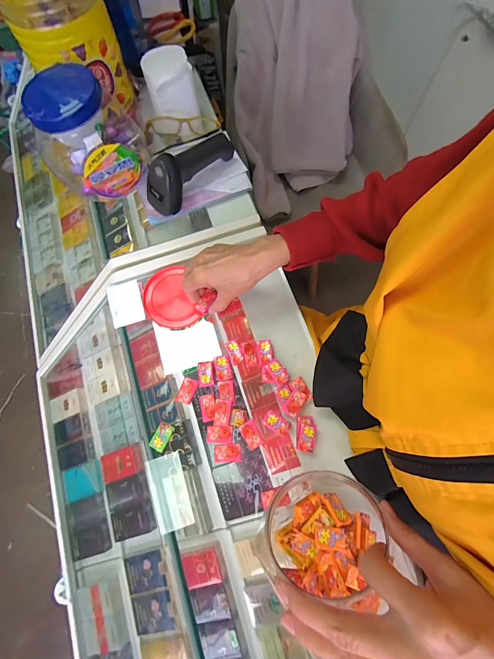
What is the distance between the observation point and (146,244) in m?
0.723

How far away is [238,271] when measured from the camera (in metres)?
0.371

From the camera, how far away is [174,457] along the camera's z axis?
1.887 feet

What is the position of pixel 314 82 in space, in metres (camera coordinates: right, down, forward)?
(0.206, -0.747, 0.908)

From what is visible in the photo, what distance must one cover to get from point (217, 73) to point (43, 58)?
1.450m

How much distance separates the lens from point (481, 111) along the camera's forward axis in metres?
1.073

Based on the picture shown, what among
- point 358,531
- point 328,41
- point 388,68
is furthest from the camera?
point 388,68

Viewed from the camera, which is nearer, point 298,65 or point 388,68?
point 298,65

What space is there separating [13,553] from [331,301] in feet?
5.181

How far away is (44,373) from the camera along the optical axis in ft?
2.277

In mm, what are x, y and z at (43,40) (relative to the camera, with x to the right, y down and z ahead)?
(-276, -392, 406)

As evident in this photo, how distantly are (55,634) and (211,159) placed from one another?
142.1 centimetres

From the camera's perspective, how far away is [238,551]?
52.2 centimetres

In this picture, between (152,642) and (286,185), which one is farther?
(286,185)

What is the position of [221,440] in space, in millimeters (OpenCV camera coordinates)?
(-34, 149, 402)

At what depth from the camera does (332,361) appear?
1.291ft

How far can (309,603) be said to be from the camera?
0.214 meters

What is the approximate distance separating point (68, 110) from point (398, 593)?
2.003 ft

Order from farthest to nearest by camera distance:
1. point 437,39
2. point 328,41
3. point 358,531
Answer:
point 437,39 → point 328,41 → point 358,531

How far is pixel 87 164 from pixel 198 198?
0.563 feet

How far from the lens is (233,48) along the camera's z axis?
83.8 cm

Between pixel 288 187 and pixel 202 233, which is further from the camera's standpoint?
pixel 288 187

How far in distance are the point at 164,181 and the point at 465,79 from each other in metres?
1.220
